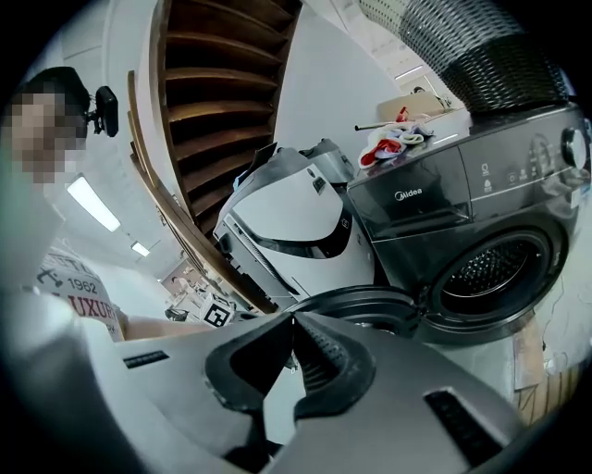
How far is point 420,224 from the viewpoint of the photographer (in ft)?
0.667

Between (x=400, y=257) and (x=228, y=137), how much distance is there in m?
1.475

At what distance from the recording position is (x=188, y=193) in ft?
3.046

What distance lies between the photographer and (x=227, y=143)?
0.994m

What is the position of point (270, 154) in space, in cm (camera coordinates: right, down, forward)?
(-12.1, -40.7, 58.9)

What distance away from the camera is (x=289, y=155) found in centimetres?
57.6

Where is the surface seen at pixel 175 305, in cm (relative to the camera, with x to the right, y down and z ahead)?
(-327.8, 177.2, 286.8)

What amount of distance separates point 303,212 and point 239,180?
1.161 feet

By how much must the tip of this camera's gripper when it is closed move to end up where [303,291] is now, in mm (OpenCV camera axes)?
(46, 205, 580)

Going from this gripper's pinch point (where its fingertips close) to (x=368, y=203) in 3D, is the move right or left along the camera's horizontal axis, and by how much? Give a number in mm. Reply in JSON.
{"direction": "right", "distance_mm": 145}

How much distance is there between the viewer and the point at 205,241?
115.8 cm

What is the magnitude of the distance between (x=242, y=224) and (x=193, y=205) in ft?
2.965

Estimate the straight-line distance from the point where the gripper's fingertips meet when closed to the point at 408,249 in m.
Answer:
0.279

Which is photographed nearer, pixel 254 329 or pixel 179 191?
pixel 254 329

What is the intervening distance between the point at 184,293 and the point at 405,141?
515.1 centimetres

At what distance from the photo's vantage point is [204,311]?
0.282 meters

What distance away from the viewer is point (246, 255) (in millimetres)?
718

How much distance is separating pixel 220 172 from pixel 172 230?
1128mm

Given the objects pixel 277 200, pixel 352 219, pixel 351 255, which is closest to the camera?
pixel 277 200

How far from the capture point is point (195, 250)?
1103mm

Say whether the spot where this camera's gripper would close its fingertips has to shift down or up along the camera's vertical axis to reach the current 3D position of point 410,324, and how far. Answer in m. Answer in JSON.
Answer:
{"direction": "down", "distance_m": 0.178}

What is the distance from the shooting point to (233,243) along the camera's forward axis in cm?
71.0

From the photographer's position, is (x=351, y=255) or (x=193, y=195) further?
(x=193, y=195)

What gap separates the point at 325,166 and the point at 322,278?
85.0 cm

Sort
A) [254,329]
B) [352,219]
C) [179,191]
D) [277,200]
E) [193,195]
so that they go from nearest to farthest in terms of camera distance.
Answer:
[254,329] < [277,200] < [352,219] < [179,191] < [193,195]

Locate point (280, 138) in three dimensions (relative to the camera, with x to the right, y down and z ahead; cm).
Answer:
(-18.0, -119.0, 140.6)

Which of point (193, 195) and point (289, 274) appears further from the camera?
point (193, 195)
